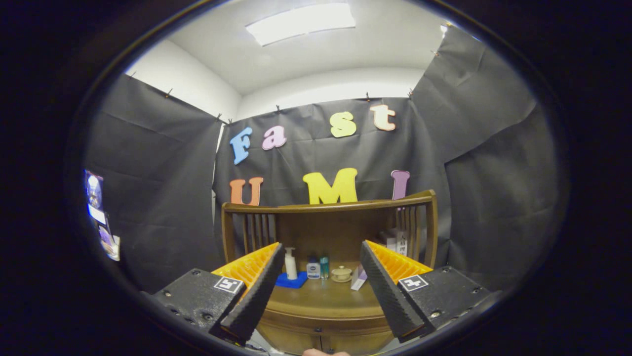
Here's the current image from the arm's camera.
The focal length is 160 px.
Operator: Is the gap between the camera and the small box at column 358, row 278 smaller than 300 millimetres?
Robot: no
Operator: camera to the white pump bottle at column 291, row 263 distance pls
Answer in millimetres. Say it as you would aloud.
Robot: five hundred fifty-five millimetres
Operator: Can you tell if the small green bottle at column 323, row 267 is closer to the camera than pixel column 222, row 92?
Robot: yes
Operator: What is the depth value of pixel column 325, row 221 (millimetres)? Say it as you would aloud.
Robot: six hundred forty-five millimetres
